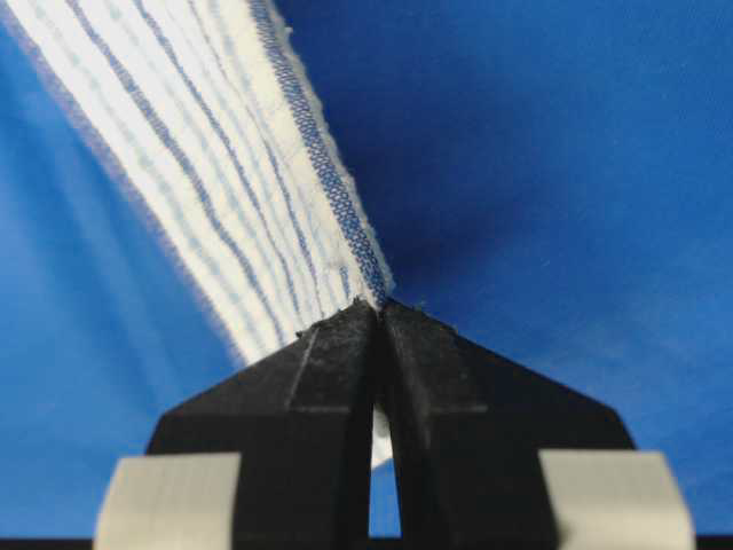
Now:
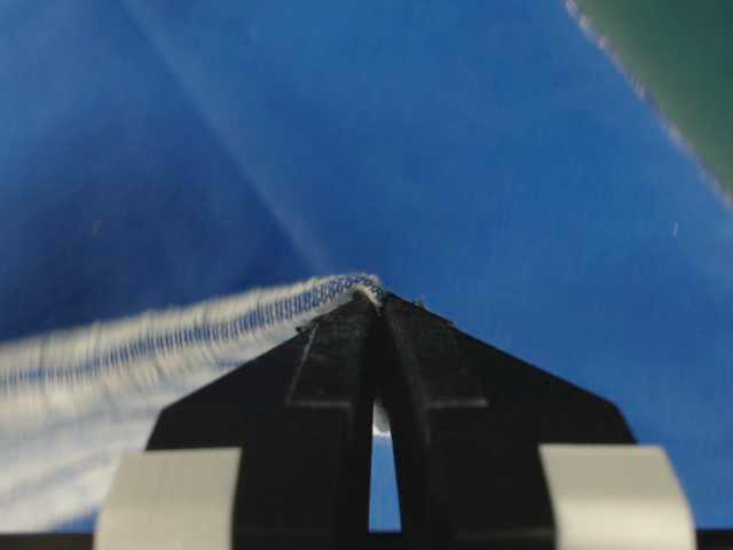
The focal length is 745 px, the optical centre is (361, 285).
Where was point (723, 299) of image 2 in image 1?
out of view
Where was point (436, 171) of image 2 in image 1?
out of view
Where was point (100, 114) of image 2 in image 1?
out of view
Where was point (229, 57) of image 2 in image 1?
out of view
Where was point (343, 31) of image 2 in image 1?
out of view
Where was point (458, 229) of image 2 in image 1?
out of view
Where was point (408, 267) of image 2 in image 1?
out of view
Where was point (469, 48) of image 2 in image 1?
out of view
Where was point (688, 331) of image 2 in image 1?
out of view
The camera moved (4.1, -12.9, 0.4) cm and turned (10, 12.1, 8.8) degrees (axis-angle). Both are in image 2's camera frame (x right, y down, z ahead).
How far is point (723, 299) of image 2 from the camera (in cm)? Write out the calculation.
In image 1: out of view, so can't triangulate
Depth ≈ 32.6 cm
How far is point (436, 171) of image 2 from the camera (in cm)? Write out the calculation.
In image 1: out of view, so can't triangulate
Depth ≈ 32.4 cm
